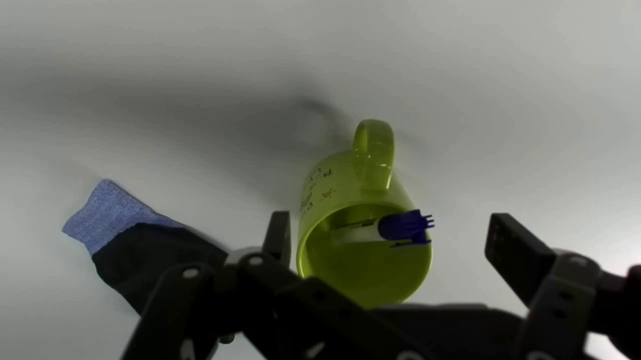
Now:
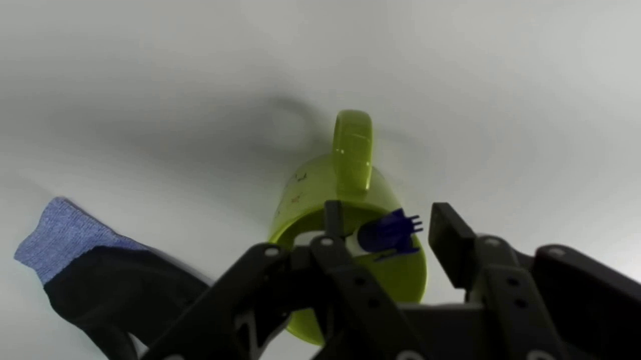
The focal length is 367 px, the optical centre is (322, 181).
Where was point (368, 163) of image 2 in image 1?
[390, 167]
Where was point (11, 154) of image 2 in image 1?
[62, 139]
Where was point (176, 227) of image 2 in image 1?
[208, 208]
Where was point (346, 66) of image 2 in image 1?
[367, 75]
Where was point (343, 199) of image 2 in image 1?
[366, 197]
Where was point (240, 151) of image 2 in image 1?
[269, 145]
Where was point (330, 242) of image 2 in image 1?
on the gripper
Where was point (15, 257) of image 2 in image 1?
[63, 230]
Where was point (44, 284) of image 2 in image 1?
[92, 254]
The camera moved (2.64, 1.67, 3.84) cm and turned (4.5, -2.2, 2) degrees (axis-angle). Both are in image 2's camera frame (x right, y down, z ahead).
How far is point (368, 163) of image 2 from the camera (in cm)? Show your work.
Same point in image 1: (390, 167)
Lens distortion: small
With the camera's turn undone = (390, 167) rotated by (-4.5, 2.2, -2) degrees = (405, 193)
Disparity in x = 405 - 368 = 37 px
Pixels from centre = 405 - 322 = 83 px
Depth = (focal length · move right - pixels from centre · move ahead) / disparity = (367 · 2.64 - 83 · 3.84) / 37 = (968.88 - 318.72) / 37 = 650.16 / 37 = 17.6 cm
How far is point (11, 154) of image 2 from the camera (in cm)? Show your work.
Same point in image 1: (62, 139)
Lens distortion: small
With the camera's turn undone = (62, 139) rotated by (-4.5, 2.2, -2) degrees = (83, 177)
Disparity in x = 83 - 11 = 72 px
Pixels from centre = 83 - 322 = -239 px
Depth = (focal length · move right - pixels from centre · move ahead) / disparity = (367 · 2.64 - (-239) · 3.84) / 72 = (968.88 - (-917.76)) / 72 = 1886.64 / 72 = 26.2 cm
